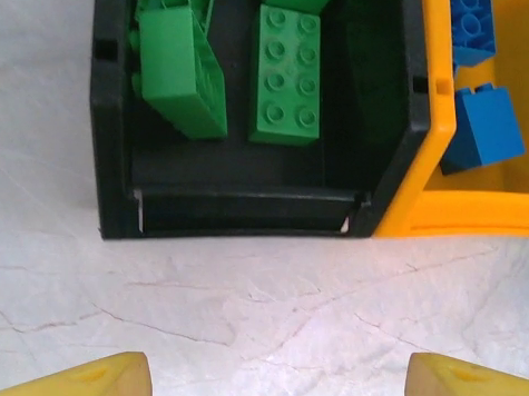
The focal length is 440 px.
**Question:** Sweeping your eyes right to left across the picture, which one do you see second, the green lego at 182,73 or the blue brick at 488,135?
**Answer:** the green lego

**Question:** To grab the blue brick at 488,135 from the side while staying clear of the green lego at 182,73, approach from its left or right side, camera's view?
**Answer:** right

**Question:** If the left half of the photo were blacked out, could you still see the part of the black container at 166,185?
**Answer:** no

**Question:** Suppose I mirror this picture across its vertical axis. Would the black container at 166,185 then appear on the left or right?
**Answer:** right

